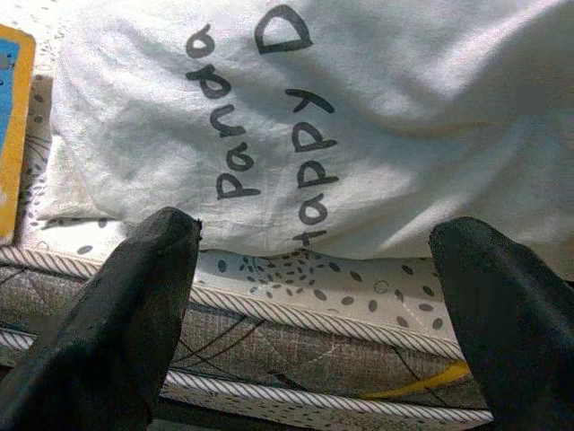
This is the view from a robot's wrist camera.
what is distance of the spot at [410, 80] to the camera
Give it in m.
approx. 0.140 meters
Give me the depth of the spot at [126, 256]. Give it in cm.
approx. 7.0 centimeters
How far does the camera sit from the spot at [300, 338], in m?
approx. 0.219 meters
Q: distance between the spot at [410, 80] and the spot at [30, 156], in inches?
approx. 10.0 inches
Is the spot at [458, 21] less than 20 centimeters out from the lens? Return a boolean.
true
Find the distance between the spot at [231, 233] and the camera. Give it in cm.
approx. 20.0 centimeters
